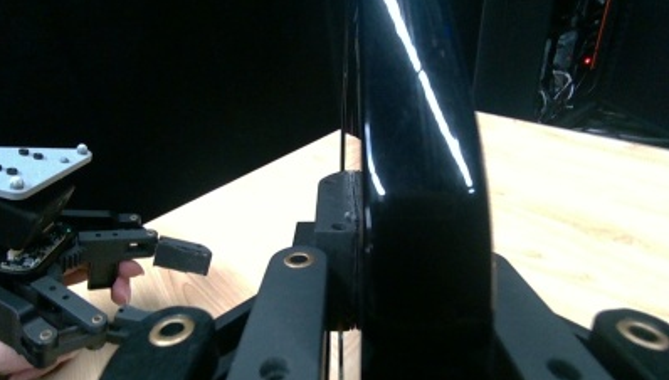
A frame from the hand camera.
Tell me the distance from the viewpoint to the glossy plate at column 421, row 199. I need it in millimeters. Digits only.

51

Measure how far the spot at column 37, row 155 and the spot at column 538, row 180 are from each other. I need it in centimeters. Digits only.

41.5

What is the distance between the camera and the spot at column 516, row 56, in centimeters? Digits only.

134.8

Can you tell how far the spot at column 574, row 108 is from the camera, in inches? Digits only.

62.7

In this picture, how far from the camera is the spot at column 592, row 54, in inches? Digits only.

60.0

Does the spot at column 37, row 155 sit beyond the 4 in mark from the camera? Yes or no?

Yes.

